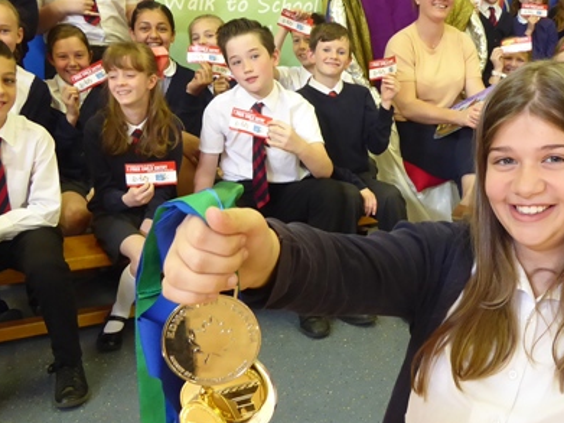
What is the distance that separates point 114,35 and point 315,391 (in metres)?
2.15

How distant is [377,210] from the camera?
2.88m

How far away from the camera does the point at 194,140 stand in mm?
3090

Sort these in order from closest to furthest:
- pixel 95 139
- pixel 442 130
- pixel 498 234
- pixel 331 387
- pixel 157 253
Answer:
pixel 157 253 < pixel 498 234 < pixel 331 387 < pixel 95 139 < pixel 442 130

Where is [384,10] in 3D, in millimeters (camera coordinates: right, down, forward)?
(645, -1256, 3793)

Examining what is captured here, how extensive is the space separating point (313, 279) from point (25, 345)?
1989 mm

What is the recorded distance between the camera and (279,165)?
277 centimetres

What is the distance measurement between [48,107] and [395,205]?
1.64m

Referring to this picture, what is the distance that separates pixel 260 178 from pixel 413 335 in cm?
178

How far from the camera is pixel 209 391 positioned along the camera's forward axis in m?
0.78

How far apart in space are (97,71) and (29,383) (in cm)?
125

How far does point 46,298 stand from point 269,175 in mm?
1085

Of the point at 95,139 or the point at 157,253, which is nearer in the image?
the point at 157,253

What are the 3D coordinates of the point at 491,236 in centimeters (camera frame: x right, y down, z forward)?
(33, 4, 93)

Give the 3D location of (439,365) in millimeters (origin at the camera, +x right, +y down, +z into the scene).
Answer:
(246, 242, 928)

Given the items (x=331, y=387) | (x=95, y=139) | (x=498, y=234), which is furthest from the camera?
(x=95, y=139)

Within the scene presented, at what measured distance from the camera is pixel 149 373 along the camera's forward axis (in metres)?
0.77

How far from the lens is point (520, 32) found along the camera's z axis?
4.05 m

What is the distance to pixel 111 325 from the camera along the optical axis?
2459mm

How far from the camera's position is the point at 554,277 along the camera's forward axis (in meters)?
0.92

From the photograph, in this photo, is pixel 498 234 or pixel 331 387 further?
pixel 331 387

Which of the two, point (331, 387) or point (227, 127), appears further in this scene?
point (227, 127)

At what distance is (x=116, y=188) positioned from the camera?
2.61m
